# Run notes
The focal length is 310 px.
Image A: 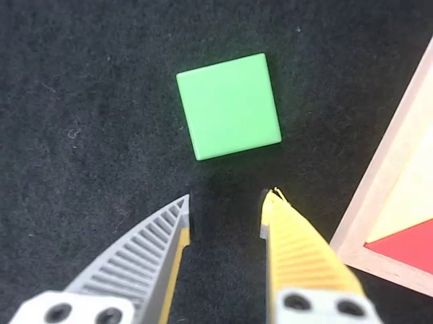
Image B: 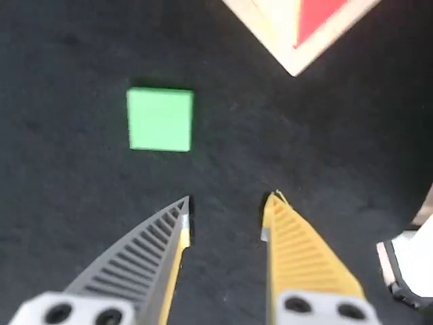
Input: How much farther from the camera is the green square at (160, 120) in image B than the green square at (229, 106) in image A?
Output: 0.055 meters
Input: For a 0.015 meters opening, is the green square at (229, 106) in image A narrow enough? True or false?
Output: false
